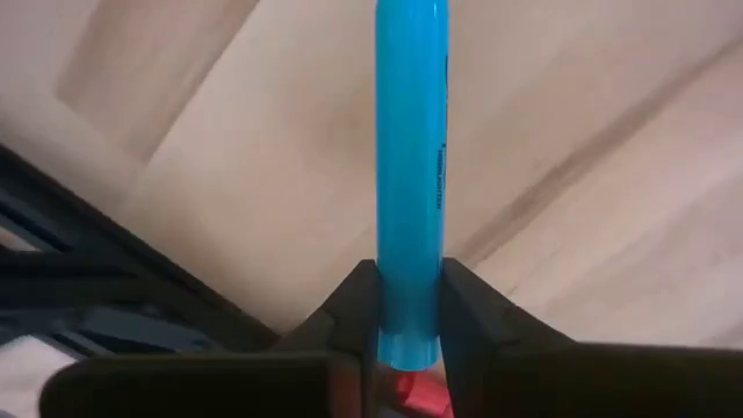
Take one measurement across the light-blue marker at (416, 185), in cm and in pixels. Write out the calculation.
Physical size: about 1.6 cm
Edge pixels: (376, 185), (445, 185)
Size in the image = 445 - 376 = 69 px
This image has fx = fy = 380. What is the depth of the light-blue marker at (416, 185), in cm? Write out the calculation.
Distance = focal length * physical size / size in the image = 380 * 1.6 / 69 = 8.8 cm
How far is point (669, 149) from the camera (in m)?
0.153
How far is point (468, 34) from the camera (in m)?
0.139
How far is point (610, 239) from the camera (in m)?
0.171
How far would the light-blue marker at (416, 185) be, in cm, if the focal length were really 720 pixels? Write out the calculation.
Distance = focal length * physical size / size in the image = 720 * 1.6 / 69 = 16.7 cm
